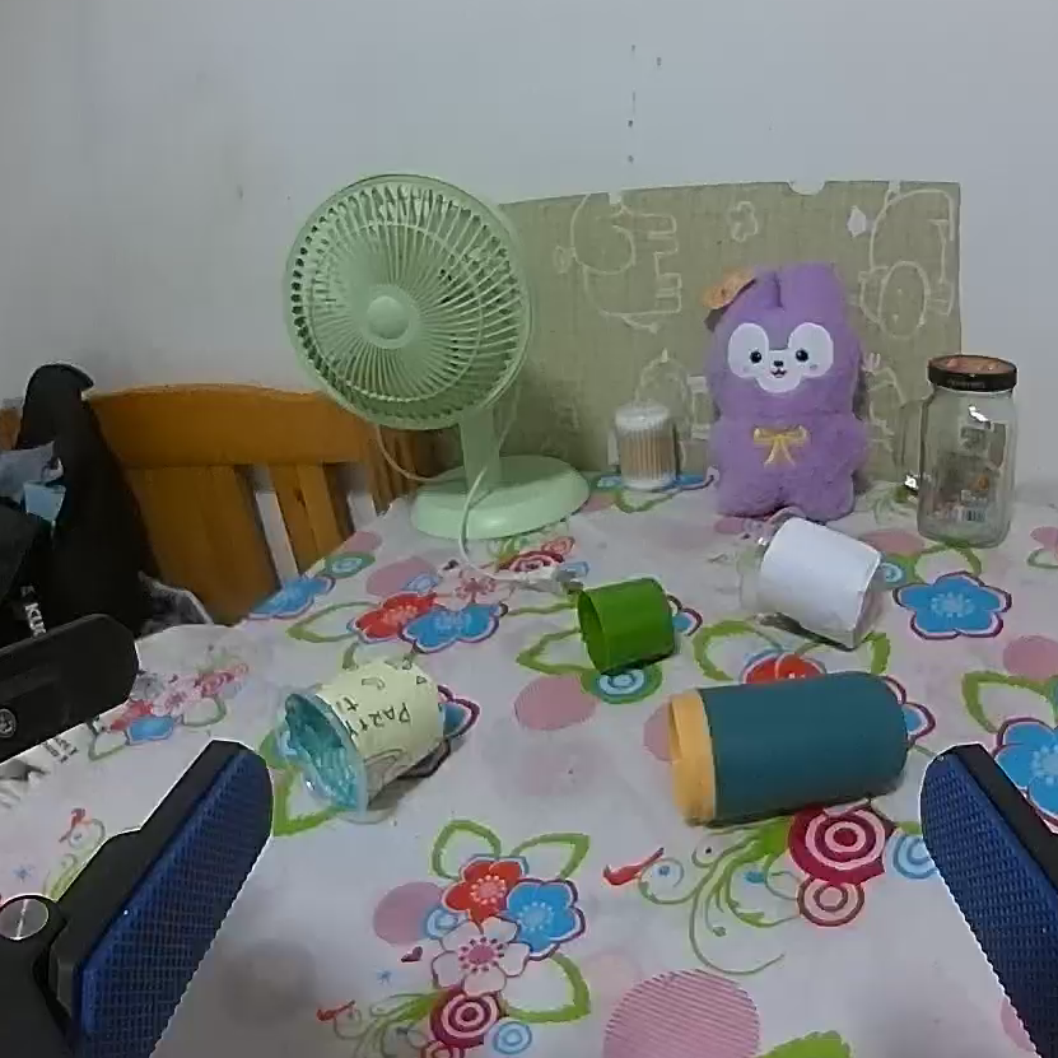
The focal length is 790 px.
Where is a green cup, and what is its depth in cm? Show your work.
Position in the image: (629, 623)
Endpoints: (618, 583), (634, 664)
Span in the image = sqrt((634 - 618)^2 + (664 - 583)^2) = 83 px
Physical span ≈ 5.1 cm
Depth = focal length * physical span / span in the image = 790 * 5.1 / 83 = 48.5 cm
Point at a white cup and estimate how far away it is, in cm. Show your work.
Position in the image: (812, 577)
Endpoints: (797, 630), (833, 530)
Span in the image = sqrt((833 - 797)^2 + (630 - 530)^2) = 106 px
Physical span ≈ 6.7 cm
Depth = focal length * physical span / span in the image = 790 * 6.7 / 106 = 49.9 cm
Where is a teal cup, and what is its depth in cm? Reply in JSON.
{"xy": [784, 750], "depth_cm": 33.2}
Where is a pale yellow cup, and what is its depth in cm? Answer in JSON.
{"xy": [366, 732], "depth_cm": 36.3}
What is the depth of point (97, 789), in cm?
40.0
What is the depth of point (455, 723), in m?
0.449
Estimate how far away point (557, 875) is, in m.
0.334
